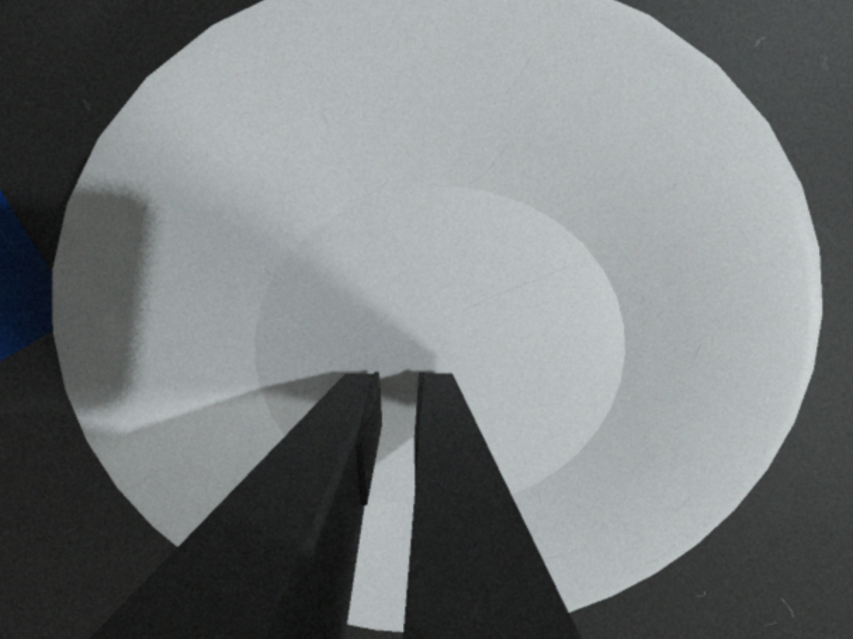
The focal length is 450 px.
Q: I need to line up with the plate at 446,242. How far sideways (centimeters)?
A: 1.2 cm to the right
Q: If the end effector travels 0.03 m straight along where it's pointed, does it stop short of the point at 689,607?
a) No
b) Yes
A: a
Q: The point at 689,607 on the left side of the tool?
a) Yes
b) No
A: b
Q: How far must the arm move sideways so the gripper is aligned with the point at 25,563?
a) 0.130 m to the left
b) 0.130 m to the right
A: a
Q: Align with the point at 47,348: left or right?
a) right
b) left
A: b
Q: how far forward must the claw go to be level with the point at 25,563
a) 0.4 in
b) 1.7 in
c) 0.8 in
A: a
